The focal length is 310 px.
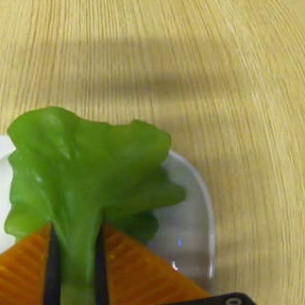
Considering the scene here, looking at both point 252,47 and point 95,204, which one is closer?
point 95,204

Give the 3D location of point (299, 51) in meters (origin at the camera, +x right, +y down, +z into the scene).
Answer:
(0.134, -0.092, 0.239)

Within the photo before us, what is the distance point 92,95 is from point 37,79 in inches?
1.69

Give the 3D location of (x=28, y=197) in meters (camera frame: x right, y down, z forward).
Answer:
(-0.060, 0.028, 0.145)

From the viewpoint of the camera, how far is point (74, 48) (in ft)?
0.693

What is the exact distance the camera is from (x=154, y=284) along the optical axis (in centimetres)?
10.3

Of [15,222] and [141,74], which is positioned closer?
[15,222]

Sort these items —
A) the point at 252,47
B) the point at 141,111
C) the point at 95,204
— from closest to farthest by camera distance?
the point at 95,204, the point at 141,111, the point at 252,47

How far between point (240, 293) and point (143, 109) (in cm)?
14.5

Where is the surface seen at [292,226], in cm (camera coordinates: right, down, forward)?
(9.3, 5.7, 18.3)

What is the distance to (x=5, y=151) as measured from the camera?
168 mm

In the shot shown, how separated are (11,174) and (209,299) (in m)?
0.134

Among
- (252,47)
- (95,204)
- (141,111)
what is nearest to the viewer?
(95,204)

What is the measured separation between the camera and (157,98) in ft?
0.671

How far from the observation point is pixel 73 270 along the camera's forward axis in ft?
0.414

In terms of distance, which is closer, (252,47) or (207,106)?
(207,106)

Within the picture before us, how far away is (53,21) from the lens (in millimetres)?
219

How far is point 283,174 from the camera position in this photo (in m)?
0.195

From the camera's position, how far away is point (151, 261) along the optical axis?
4.74 inches

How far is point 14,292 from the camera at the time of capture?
0.289ft

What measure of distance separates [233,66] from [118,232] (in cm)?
16.1

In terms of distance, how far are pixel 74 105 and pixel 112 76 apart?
3.7 cm
